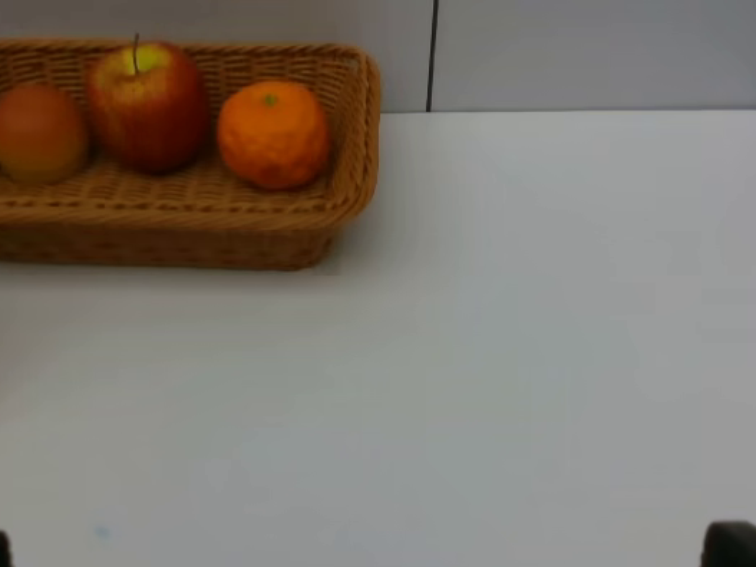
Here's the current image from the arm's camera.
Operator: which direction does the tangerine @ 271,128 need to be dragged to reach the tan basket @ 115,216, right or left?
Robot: Left.
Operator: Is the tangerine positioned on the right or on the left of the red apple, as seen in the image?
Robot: Right.
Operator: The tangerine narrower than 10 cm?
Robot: Yes.
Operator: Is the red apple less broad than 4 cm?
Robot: No.
